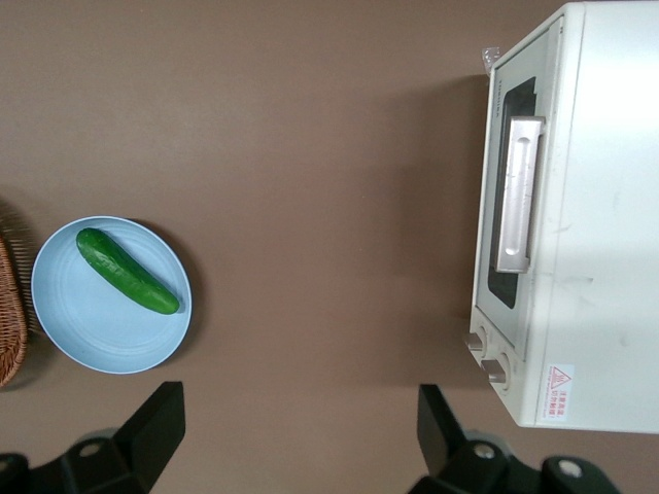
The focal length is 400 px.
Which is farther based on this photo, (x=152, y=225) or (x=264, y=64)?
(x=152, y=225)

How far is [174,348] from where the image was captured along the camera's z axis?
1.734 ft

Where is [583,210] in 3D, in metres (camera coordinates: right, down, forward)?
(0.200, -0.030, 0.317)

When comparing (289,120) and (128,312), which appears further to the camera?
(128,312)

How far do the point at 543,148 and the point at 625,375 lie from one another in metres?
0.210

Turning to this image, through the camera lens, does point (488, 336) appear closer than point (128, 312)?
Yes

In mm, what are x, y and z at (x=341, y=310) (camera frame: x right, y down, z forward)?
(10, 87, 552)

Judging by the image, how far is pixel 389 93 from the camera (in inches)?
19.88

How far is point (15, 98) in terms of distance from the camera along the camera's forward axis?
1.701ft

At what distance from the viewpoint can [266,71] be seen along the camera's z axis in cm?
50.3

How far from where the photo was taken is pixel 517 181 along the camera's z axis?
1.088ft

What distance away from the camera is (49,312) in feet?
1.779

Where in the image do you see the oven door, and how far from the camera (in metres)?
(511, 212), 0.338 metres

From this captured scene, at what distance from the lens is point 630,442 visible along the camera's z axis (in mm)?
569

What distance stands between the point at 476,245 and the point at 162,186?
0.429 metres

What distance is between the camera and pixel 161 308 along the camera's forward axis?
514 millimetres

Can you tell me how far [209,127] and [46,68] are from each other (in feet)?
0.735

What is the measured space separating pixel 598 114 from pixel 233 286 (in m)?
0.451
